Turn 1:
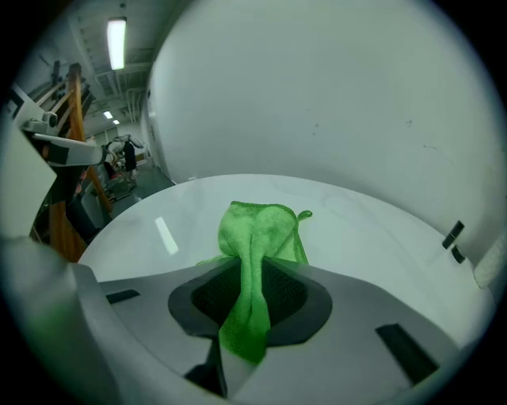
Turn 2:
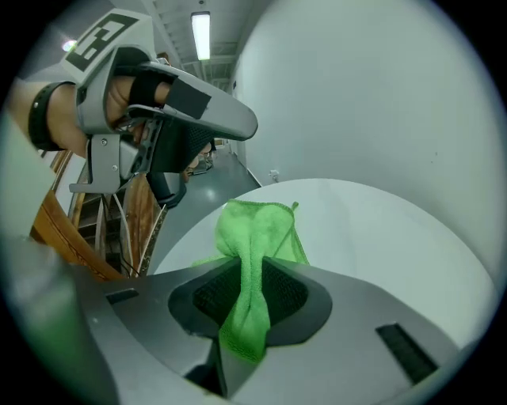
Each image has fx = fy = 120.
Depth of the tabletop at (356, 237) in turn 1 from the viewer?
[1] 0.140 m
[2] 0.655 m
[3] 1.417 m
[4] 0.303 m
[1] 0.140 m

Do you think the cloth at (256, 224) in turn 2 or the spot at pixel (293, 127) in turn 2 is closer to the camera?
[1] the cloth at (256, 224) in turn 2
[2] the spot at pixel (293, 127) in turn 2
[1] the cloth at (256, 224) in turn 2

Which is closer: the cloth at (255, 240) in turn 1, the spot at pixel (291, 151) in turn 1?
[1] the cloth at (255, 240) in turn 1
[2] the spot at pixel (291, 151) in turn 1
[1] the cloth at (255, 240) in turn 1

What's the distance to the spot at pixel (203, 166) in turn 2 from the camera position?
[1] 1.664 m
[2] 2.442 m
[2] 2.442 m

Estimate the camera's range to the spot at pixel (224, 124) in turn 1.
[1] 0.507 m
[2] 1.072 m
[1] 0.507 m

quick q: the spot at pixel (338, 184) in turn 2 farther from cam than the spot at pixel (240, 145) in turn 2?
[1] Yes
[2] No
[2] No

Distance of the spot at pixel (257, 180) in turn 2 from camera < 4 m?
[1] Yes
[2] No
[1] Yes

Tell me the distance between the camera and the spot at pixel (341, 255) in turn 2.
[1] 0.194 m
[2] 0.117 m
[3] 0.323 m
[2] 0.117 m

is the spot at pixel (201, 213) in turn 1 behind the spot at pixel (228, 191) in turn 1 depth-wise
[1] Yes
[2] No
[2] No

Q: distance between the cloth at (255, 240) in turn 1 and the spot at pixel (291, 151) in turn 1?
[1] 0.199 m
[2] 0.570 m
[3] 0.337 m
[3] 0.337 m

